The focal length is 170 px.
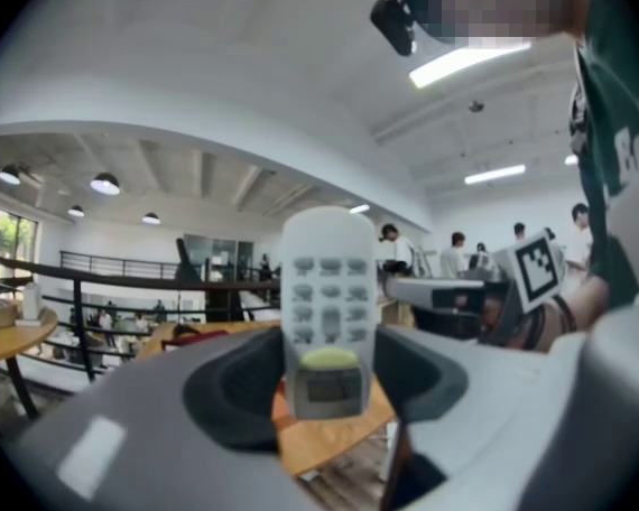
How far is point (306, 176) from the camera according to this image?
175.0cm

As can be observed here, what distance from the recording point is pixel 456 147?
2.36 meters

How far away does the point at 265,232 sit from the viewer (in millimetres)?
7119

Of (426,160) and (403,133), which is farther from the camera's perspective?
(426,160)

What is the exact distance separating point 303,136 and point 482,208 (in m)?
4.37

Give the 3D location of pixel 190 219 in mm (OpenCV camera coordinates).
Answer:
(-4675, -1241, 5193)

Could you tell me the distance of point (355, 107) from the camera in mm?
2080

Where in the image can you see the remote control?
[326, 291]

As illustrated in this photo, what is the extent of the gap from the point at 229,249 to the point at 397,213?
652.9 cm

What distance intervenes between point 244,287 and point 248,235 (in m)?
5.96

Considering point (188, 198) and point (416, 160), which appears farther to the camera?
point (188, 198)

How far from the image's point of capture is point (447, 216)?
373.3 centimetres

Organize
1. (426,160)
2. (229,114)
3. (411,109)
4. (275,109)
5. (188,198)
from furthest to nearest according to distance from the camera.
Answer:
(188,198), (426,160), (411,109), (275,109), (229,114)

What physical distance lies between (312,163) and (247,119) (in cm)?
81.9

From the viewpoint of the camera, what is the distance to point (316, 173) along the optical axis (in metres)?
1.76

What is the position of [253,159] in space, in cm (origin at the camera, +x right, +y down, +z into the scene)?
(-63.6, -90.8, 141.9)

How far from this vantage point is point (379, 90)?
1708mm

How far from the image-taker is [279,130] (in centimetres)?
149.5
